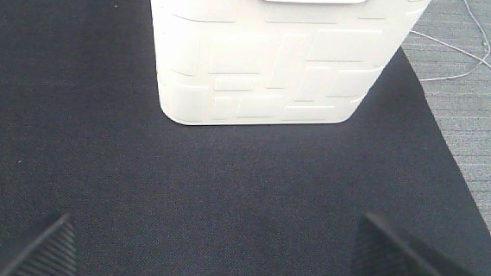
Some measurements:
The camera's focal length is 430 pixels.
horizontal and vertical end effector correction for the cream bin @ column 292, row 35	Right: 67 mm; up: 21 mm.
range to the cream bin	346 mm.
